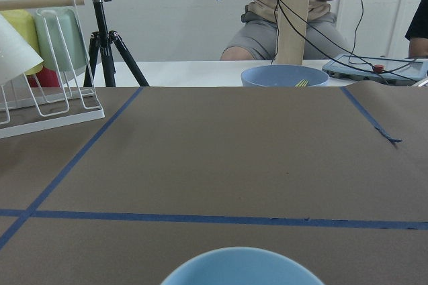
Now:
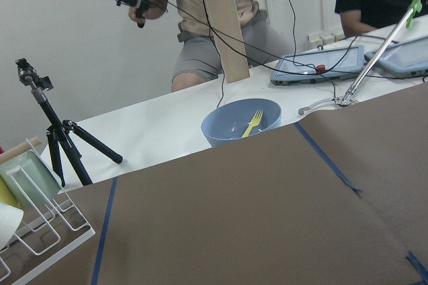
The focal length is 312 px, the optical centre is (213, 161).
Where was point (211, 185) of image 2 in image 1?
[235, 109]
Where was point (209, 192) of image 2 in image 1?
[232, 113]
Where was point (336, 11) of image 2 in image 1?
[406, 37]
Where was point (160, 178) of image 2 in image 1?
[185, 95]
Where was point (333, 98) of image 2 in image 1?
hidden
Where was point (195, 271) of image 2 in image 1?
[194, 162]
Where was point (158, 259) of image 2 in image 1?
[159, 146]
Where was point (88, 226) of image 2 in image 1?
[100, 109]
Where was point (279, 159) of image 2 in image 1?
[314, 106]
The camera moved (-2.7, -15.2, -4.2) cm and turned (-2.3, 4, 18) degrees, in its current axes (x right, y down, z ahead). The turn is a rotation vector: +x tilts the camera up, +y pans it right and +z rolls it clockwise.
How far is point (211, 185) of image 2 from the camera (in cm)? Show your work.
In image 1: (235, 109)
Lens distortion: small
With the camera's turn undone = (235, 109) rotated by (2.3, -4, -18) degrees = (194, 95)
Disparity in y = 95 − 185 = -90 px
Pixels from centre = 95 − 161 = -66 px
Depth = (focal length × move down − pixels from centre × move ahead) ÷ disparity = (312 × (-15.2) − (-66) × (-4.2)) ÷ (-90) = (-4742.4 − 277.2) ÷ (-90) = -5019.6 ÷ (-90) = 55.8 cm
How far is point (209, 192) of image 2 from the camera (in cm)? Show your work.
In image 1: (232, 113)
Lens distortion: small
With the camera's turn undone = (232, 113) rotated by (2.3, -4, -18) degrees = (193, 100)
Disparity in y = 100 − 192 = -92 px
Pixels from centre = 100 − 161 = -61 px
Depth = (focal length × move down − pixels from centre × move ahead) ÷ disparity = (312 × (-15.2) − (-61) × (-4.2)) ÷ (-92) = (-4742.4 − 256.2) ÷ (-92) = -4998.6 ÷ (-92) = 54.3 cm
